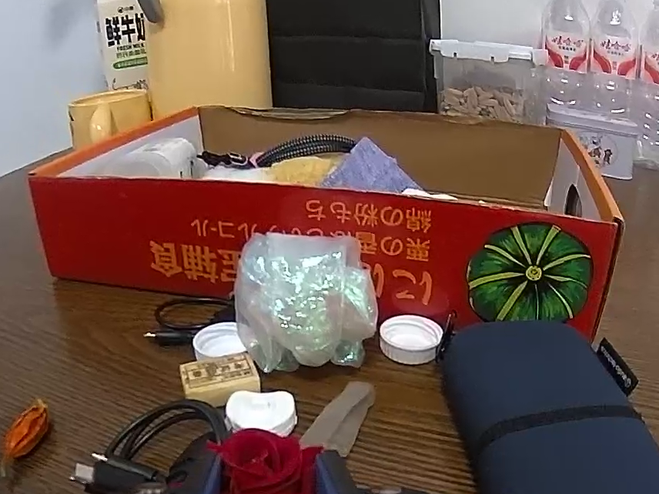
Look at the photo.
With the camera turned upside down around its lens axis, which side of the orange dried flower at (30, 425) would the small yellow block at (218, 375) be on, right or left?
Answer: left
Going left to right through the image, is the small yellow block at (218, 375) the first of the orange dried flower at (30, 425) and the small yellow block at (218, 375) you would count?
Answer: no
